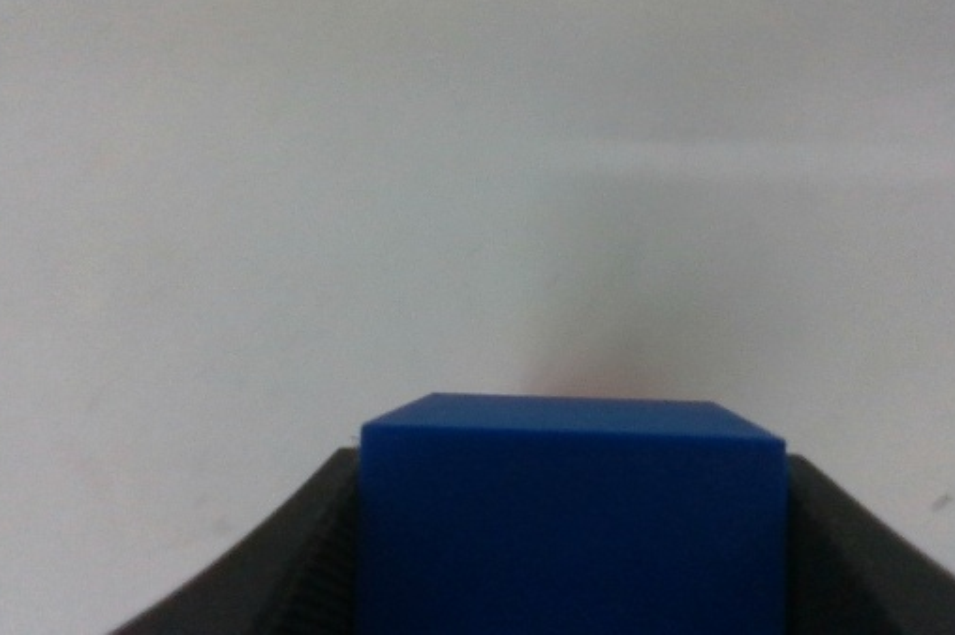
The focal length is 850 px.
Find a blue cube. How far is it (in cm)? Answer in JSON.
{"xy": [574, 515], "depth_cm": 11.1}
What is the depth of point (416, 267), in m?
0.304
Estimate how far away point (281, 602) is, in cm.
8.1
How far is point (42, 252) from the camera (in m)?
0.304
